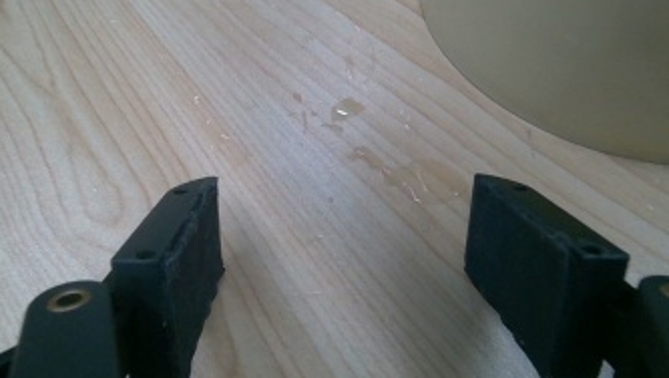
Input: how far apart the point at (408, 155) and the point at (569, 149)
Give it in inches. Digits only.
Output: 1.8
Input: Is the point at (585, 171) less than 2 inches from the camera? (yes/no)
Output: No.
Input: From the camera's viewpoint, is the point at (272, 298) closer in than the point at (569, 149)? (yes/no)
Output: Yes.
Input: How far from the camera would you say the point at (408, 155) is in inches? Digits only.
Output: 4.9
